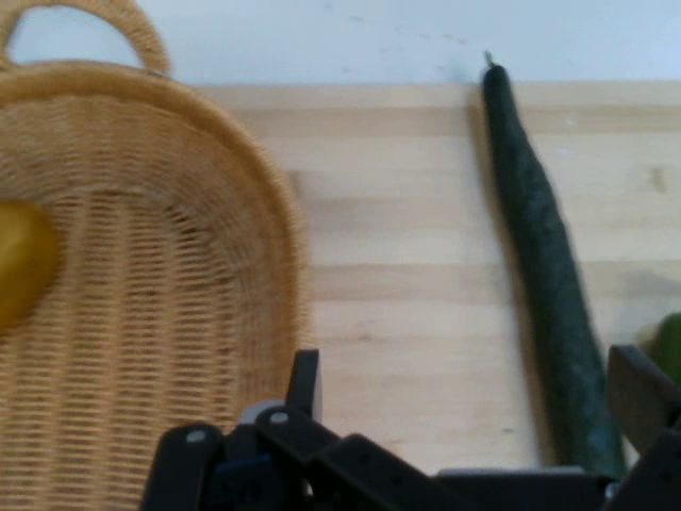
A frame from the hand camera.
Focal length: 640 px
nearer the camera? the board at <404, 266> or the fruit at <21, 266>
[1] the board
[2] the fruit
[2]

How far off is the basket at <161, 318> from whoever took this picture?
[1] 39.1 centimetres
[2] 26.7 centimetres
[1]

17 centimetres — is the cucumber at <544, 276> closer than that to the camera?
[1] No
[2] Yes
[1]

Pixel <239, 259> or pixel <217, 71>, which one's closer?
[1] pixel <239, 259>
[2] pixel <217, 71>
[1]

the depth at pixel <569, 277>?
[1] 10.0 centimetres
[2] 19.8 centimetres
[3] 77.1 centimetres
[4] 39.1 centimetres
[4]

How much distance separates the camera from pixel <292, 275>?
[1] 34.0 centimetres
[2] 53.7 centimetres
[1]

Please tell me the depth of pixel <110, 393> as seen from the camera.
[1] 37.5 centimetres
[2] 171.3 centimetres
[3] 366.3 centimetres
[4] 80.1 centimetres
[1]

